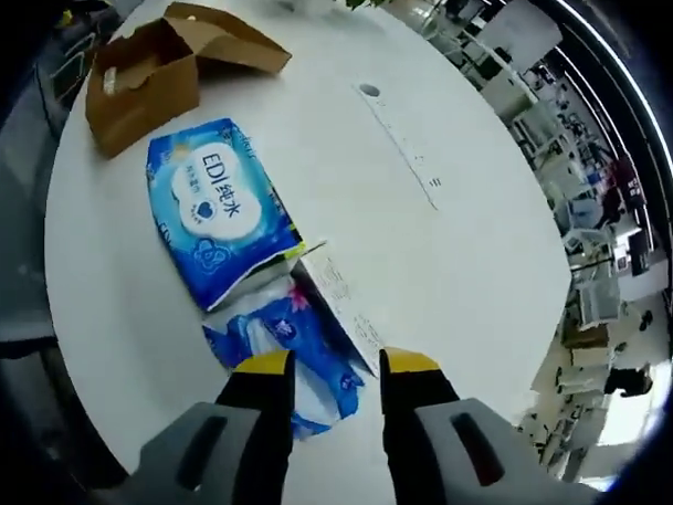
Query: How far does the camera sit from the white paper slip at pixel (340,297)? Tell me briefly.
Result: Looks like 17.6 cm.
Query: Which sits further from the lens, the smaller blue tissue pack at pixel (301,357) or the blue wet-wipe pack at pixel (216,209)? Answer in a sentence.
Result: The blue wet-wipe pack is the more distant one.
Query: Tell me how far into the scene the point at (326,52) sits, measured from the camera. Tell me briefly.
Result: About 36.1 cm.
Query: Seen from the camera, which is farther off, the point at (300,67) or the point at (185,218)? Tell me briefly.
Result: the point at (300,67)
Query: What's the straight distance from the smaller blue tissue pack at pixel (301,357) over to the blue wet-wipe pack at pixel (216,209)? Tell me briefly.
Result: 14.4 cm
